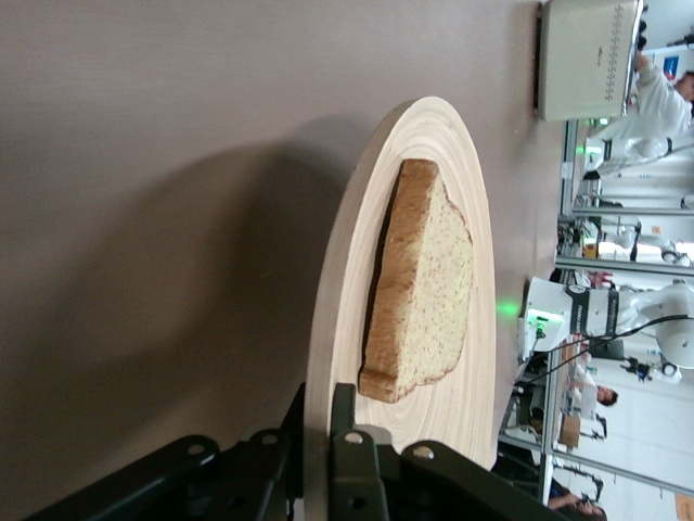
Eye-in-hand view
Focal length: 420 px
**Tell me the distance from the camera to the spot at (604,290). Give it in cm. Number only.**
102.3

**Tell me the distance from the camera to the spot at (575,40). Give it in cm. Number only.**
84.3

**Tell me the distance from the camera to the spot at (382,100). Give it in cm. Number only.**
33.0

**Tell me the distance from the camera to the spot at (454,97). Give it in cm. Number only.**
47.7

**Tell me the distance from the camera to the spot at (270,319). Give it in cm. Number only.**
24.1

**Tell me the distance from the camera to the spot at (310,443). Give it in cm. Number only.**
12.6

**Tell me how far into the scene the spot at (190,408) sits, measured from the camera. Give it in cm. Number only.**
19.8

